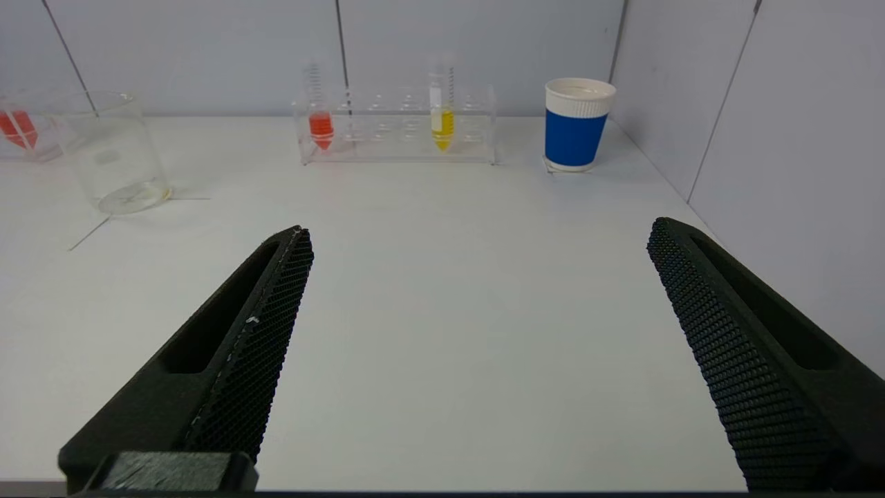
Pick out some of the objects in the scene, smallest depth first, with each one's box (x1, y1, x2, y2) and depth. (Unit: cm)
1. clear glass beaker: [48, 91, 171, 214], 41.5 cm
2. blue paper cup: [544, 78, 616, 172], 48.0 cm
3. tube with yellow liquid: [429, 55, 455, 152], 51.6 cm
4. tube with red liquid: [304, 59, 334, 150], 53.7 cm
5. clear test tube rack: [293, 85, 496, 165], 57.0 cm

